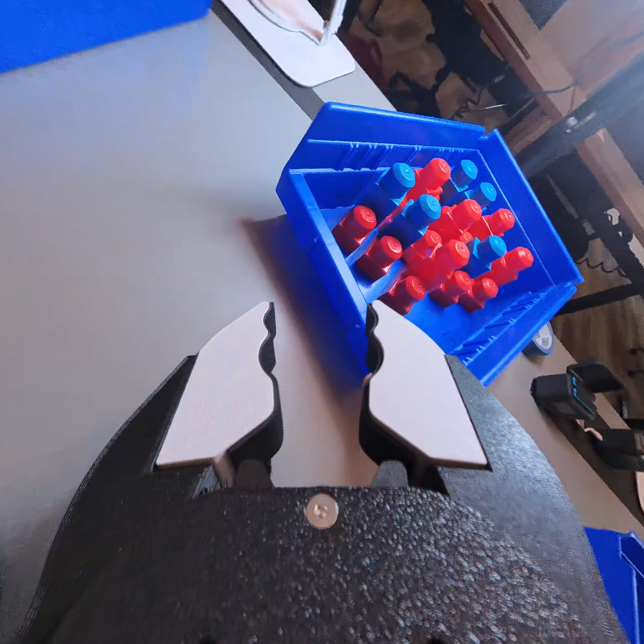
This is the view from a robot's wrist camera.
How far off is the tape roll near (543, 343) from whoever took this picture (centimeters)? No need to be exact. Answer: About 49 centimeters.
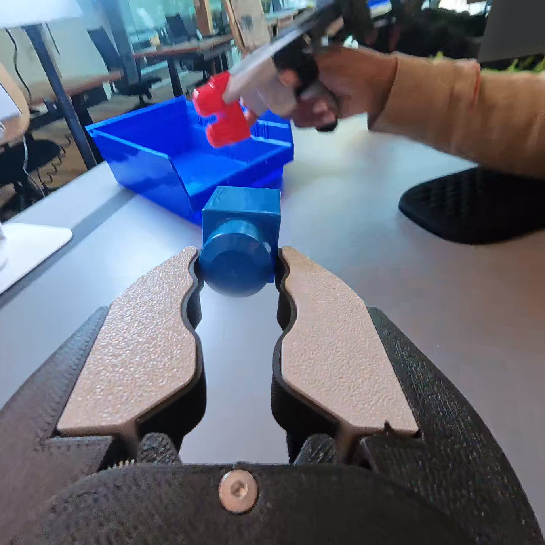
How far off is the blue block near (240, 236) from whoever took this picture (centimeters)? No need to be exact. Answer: About 11 centimeters.
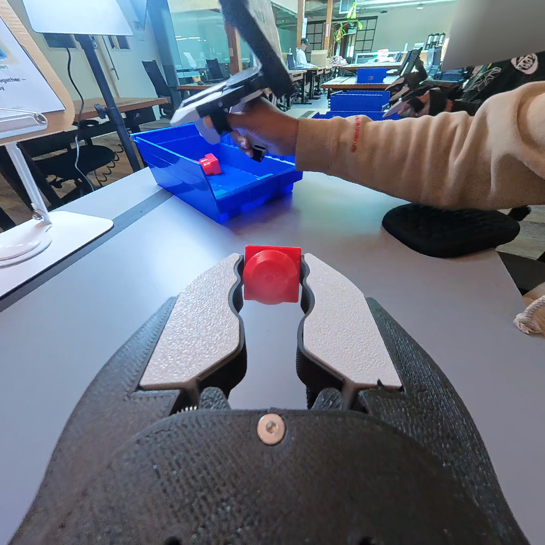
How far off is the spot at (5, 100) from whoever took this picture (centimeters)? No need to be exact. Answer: About 28 centimeters.
